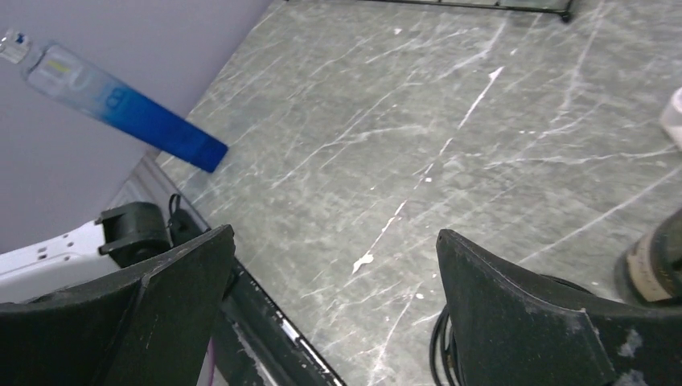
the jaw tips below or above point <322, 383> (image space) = Above
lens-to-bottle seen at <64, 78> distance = 0.41 m
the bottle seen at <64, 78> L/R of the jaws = Left
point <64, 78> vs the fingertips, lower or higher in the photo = Higher
